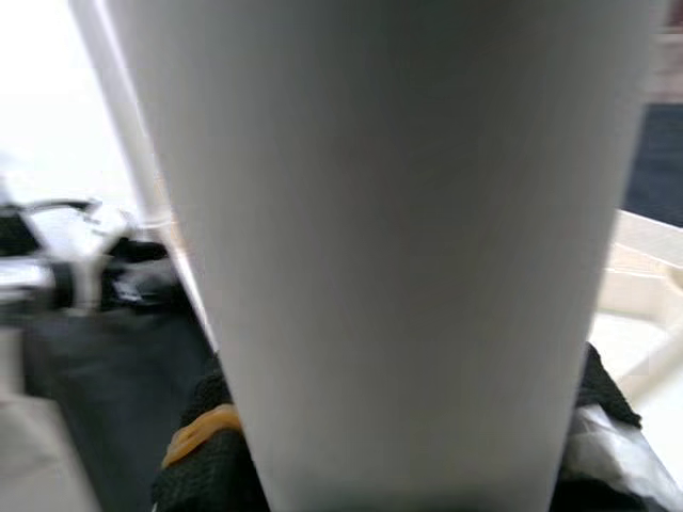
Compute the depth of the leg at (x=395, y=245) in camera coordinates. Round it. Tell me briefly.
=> Estimated at 4 cm.
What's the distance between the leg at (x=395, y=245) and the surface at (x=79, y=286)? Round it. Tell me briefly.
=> Just about 41 cm.
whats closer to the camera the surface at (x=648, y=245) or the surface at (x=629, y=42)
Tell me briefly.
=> The surface at (x=629, y=42), I think.
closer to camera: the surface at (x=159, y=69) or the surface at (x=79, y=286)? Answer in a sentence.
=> The surface at (x=159, y=69) is the nearer one.
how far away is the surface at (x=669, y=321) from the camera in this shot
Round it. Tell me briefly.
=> About 28 cm from the camera.
